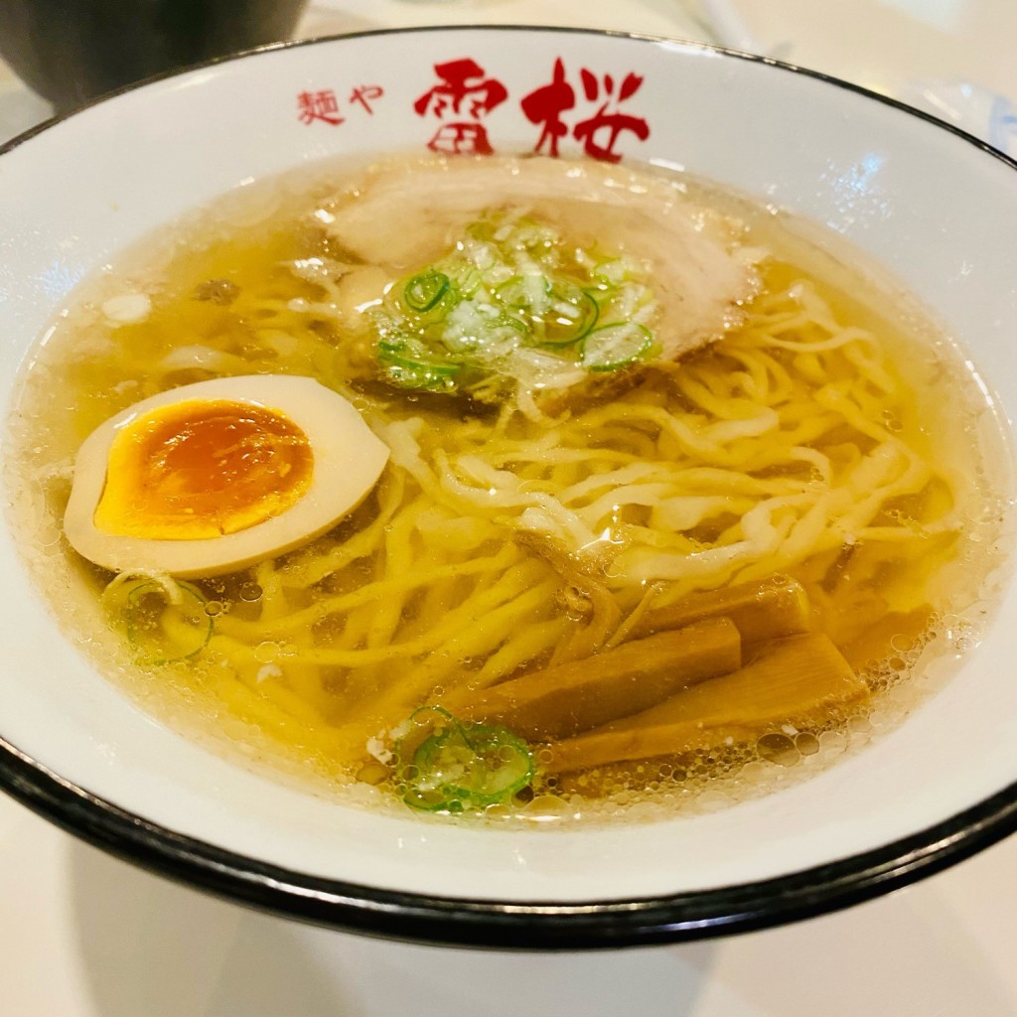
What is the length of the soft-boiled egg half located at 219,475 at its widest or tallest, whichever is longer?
5 cm
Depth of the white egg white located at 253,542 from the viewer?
20 cm
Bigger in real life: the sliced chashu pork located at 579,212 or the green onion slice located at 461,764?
the sliced chashu pork
